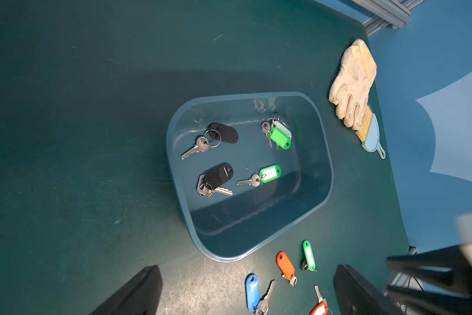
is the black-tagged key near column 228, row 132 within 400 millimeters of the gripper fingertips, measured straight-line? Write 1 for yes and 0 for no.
1

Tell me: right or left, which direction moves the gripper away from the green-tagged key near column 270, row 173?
Left

